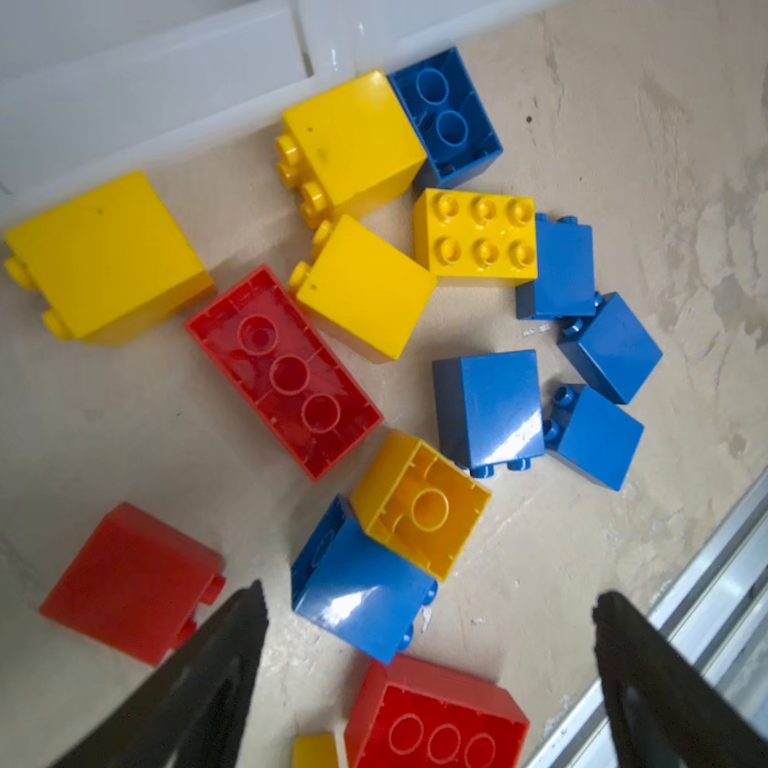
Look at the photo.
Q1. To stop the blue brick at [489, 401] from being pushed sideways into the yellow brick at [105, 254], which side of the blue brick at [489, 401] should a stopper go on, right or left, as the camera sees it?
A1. Left

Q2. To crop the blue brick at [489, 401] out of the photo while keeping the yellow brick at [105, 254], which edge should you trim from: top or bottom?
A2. Bottom

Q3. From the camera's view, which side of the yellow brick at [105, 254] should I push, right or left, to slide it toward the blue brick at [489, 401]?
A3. Left

